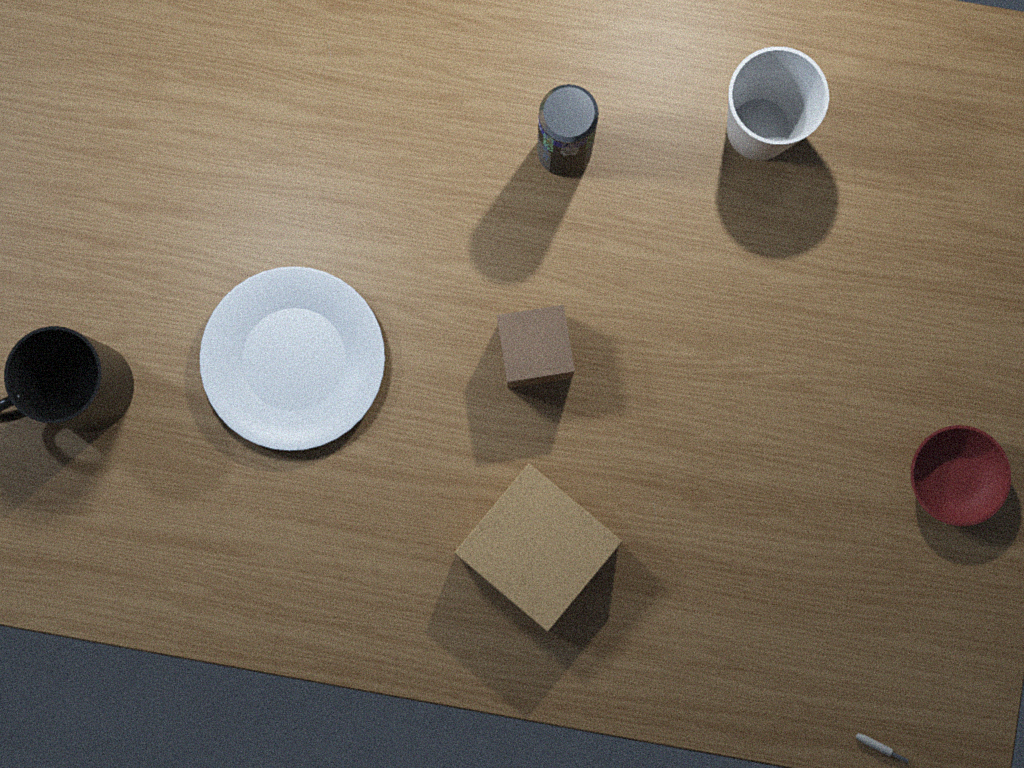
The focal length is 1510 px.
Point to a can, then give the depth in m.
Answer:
[566,129], 1.326 m

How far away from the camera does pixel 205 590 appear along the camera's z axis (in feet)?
4.658

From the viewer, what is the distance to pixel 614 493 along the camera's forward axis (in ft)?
4.682

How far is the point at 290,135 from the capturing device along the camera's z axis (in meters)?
1.464

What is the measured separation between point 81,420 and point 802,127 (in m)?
0.714

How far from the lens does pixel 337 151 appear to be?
1.462 meters

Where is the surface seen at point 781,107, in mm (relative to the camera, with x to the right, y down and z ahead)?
(261, -268, 1459)

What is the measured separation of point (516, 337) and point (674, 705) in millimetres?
374

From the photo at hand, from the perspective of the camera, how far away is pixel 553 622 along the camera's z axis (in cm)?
136.6

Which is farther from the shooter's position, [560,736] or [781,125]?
[560,736]

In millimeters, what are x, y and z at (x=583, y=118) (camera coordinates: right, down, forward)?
(63, -234, 1327)

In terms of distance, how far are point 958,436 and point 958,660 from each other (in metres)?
0.210

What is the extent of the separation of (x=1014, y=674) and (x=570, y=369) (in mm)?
506

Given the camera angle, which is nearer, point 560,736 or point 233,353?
point 233,353

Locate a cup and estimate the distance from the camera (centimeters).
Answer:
[774, 102], 146.0 centimeters

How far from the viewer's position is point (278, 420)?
4.681 ft

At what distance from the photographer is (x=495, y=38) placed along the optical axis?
147.3cm

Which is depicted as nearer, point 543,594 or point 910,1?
point 543,594

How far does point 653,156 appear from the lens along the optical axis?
1460mm
